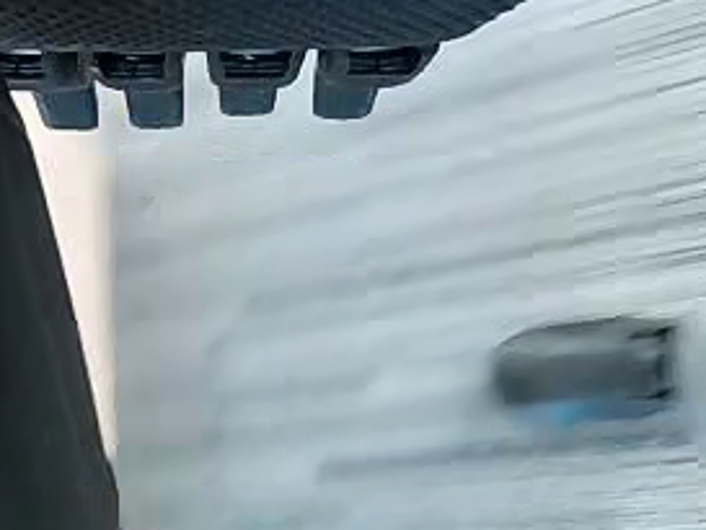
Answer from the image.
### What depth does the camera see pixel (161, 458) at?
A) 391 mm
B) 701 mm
B

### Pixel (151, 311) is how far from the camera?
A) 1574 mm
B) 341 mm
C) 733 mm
C

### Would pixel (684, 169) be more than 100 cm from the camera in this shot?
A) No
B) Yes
A

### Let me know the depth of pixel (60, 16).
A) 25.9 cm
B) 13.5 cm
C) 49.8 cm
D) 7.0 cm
D

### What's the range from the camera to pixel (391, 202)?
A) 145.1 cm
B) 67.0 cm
B

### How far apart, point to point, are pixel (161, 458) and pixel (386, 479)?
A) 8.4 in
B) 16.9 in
A

